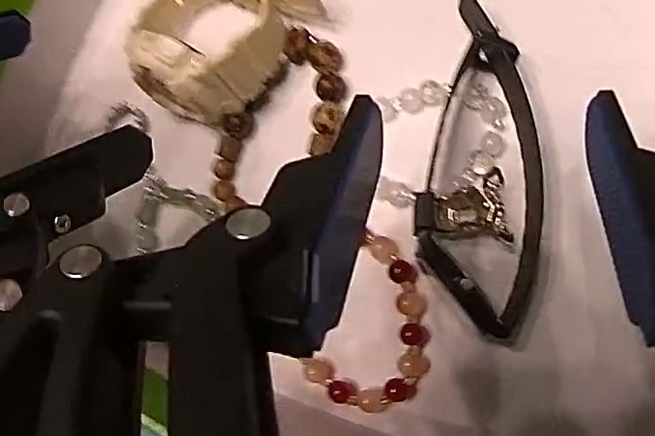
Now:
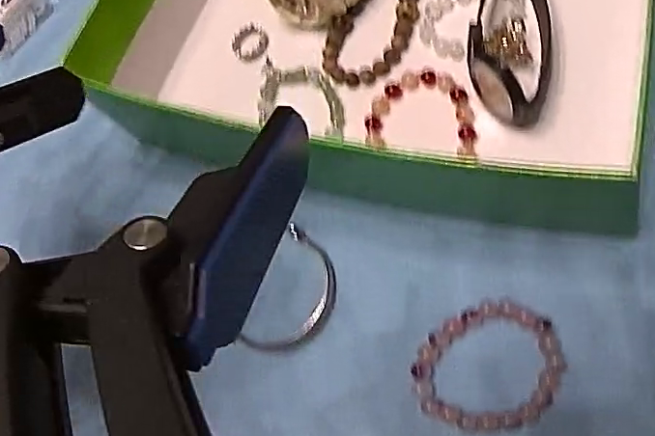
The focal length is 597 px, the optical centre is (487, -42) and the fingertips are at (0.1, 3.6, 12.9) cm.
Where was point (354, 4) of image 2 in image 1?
[254, 98]
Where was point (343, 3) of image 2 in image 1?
[237, 101]
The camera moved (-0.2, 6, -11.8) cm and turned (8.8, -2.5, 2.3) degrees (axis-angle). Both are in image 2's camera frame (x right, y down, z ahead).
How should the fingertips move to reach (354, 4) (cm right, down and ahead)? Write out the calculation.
Match in image 1: (254, 98)
Lens distortion: significant, but it mostly cancels in the depth
With the camera's turn undone = (254, 98) rotated by (-8.8, 2.5, -2.3) degrees = (280, 205)
Shift in y = 205 - 4 = 201 px
Pixels from centre = 205 - (-42) = 247 px
Depth = (focal length * move down - pixels from centre * move ahead) / shift = (597 * 6 - 247 * (-11.8)) / 201 = (3582 - (-2914.6)) / 201 = 6496.6 / 201 = 32.3 cm
Right of the camera: about -7.4 cm
Down from the camera: about 2.5 cm
Offset = (right, down, depth) - fingertips = (-7.4, 2.5, 32.3) - (0.1, 3.6, 12.9) = (-7.5, -1.1, 19.4) cm
Would closing now pinch that exact spot? no
